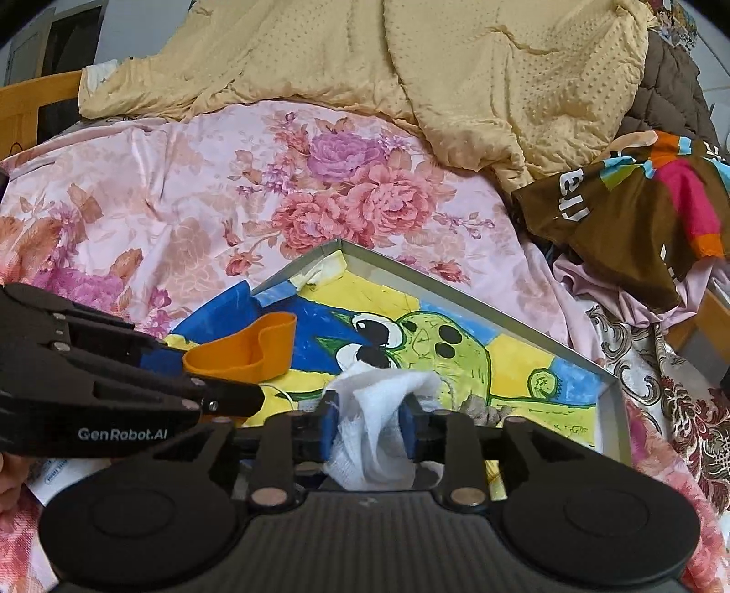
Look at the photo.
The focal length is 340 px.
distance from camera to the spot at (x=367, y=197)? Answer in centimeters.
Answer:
Roughly 48.6 centimeters.
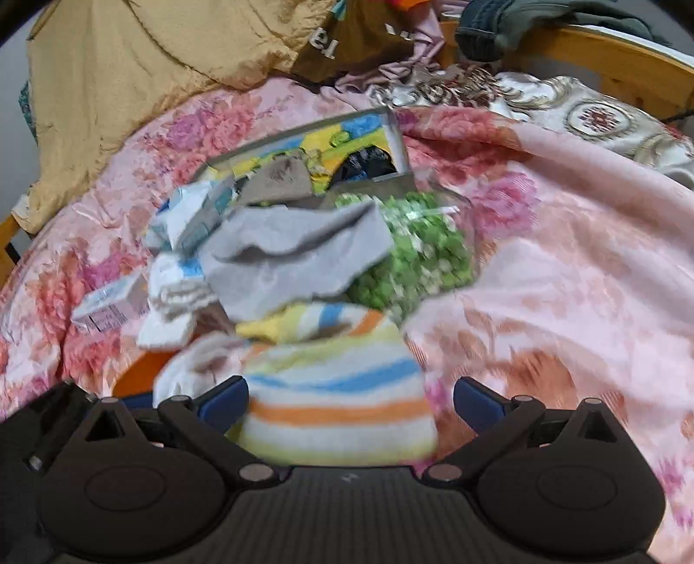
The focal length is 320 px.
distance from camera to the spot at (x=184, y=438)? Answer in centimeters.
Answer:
Roughly 6.6 centimeters.
